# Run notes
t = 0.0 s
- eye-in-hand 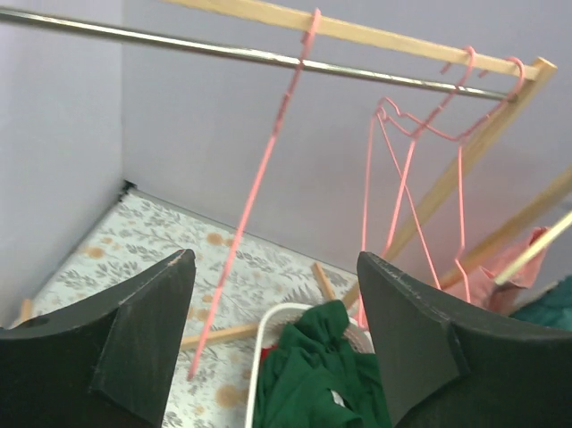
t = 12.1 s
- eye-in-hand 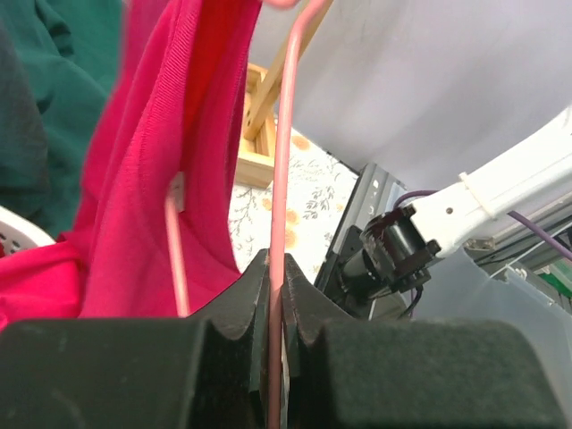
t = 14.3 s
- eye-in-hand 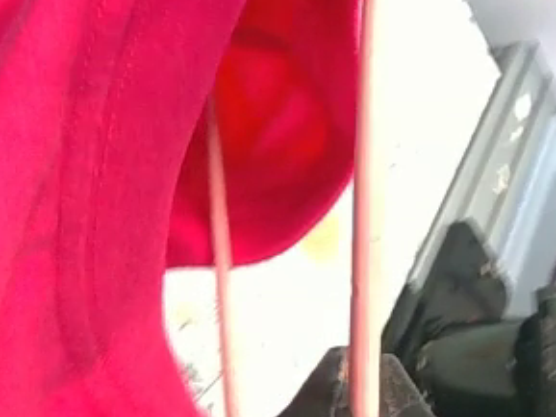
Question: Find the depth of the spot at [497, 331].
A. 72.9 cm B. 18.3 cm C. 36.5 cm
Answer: C

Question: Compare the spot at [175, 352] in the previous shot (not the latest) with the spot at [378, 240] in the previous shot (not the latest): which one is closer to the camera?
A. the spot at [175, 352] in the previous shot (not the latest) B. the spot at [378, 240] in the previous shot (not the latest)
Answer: A

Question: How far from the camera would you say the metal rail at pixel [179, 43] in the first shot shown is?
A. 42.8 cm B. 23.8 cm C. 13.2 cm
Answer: B

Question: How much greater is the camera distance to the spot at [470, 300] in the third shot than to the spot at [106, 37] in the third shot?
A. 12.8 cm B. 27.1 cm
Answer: B

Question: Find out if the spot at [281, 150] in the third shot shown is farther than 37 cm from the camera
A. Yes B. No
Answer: B

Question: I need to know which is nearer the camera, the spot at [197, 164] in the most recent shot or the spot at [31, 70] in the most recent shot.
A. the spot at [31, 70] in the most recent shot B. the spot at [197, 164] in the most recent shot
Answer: A

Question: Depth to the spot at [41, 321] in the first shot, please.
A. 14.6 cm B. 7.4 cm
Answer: B

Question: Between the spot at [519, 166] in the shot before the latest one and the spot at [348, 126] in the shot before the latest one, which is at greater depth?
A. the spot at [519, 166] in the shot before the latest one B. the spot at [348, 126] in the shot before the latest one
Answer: B

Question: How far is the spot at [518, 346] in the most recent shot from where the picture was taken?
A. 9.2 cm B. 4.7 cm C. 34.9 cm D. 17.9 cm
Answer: C

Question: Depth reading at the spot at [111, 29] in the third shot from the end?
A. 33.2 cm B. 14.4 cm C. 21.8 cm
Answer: C

